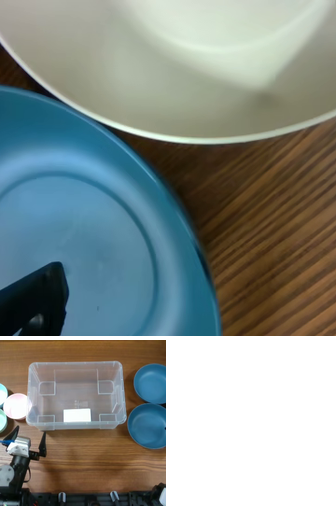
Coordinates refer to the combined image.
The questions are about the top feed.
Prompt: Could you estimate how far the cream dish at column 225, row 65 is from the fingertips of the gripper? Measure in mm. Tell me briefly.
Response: approx 102 millimetres

